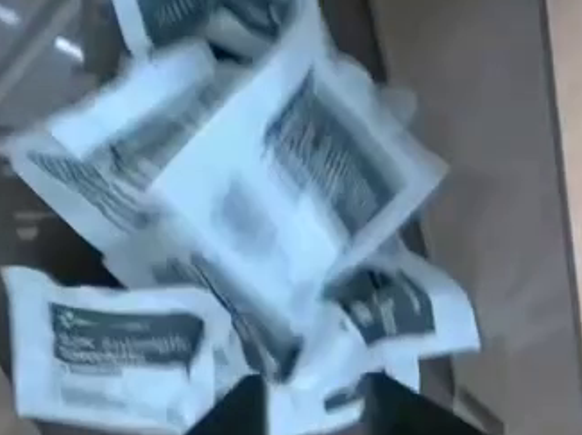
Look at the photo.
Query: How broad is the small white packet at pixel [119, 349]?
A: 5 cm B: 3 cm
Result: A
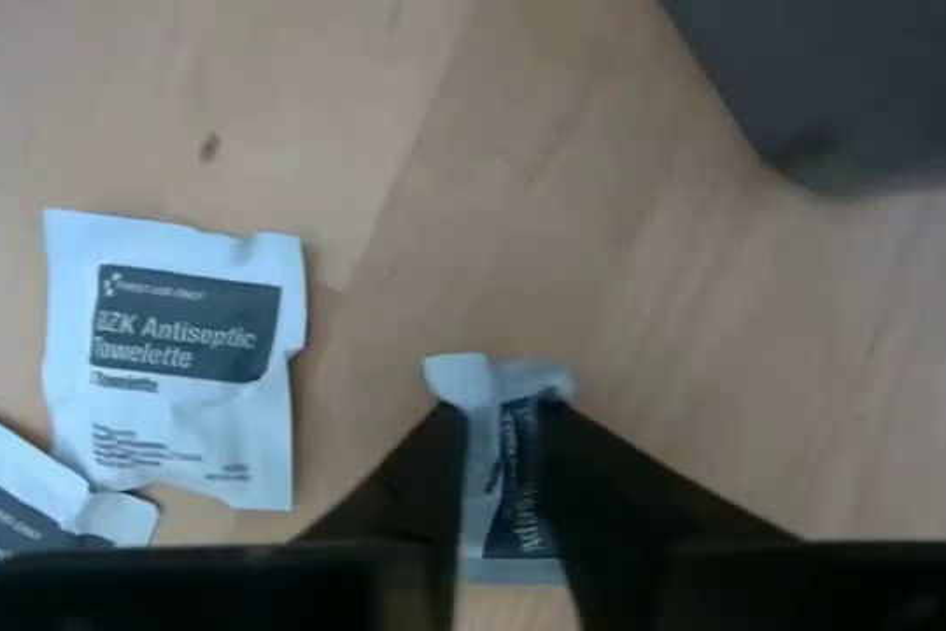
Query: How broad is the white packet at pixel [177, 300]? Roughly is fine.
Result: 5 cm
